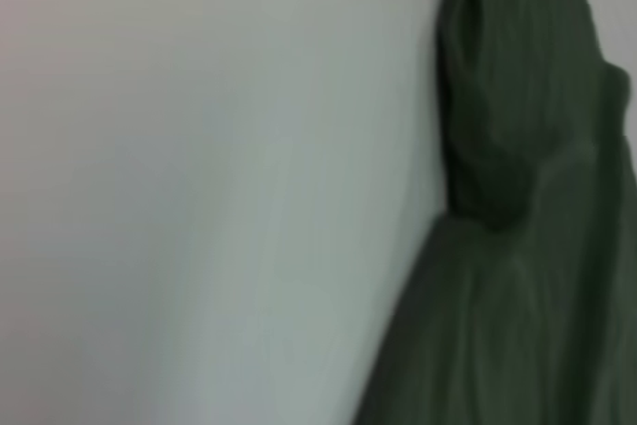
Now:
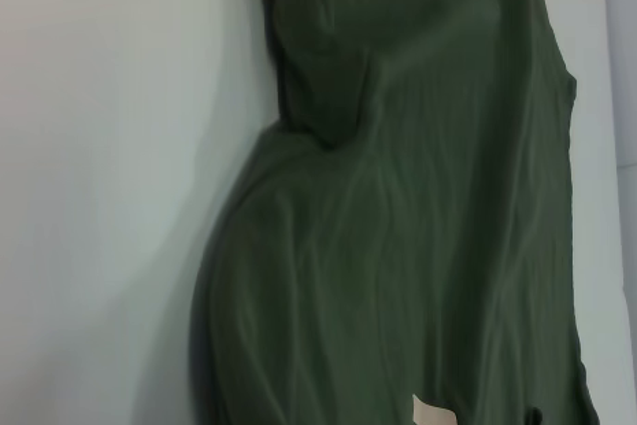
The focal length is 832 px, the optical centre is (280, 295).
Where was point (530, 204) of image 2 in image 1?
[620, 324]
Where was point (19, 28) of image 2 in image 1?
[313, 115]
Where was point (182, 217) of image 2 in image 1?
[390, 270]
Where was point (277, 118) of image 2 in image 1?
[445, 209]
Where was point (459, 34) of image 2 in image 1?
[568, 167]
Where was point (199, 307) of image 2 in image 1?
[398, 342]
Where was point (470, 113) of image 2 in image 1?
[575, 234]
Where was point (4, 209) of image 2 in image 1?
[300, 237]
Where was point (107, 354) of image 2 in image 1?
[346, 359]
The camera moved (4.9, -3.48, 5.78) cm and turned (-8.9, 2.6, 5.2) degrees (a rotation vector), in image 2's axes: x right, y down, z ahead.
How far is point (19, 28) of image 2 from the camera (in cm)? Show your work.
In image 1: (313, 115)
Lens distortion: small
Corrected for the turn = (313, 115) rotated by (8.9, -2.6, -5.2) degrees = (253, -27)
Shift in x = 253 - 19 = 234 px
Pixels from centre = 253 - 280 = -27 px
Depth = (focal length * move right - pixels from centre * move ahead) / shift = (832 * 4.9 - (-27) * 5.78) / 234 = (4076.8 - (-156.06)) / 234 = 4232.86 / 234 = 18.1 cm
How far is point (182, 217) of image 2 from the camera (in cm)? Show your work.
In image 1: (390, 270)
Lens distortion: small
Corrected for the turn = (390, 270) rotated by (8.9, -2.6, -5.2) degrees = (345, 131)
Shift in x = 345 - 182 = 163 px
Pixels from centre = 345 - 280 = 65 px
Depth = (focal length * move right - pixels from centre * move ahead) / shift = (832 * 4.9 - 65 * 5.78) / 163 = (4076.8 - 375.7) / 163 = 3701.1 / 163 = 22.7 cm
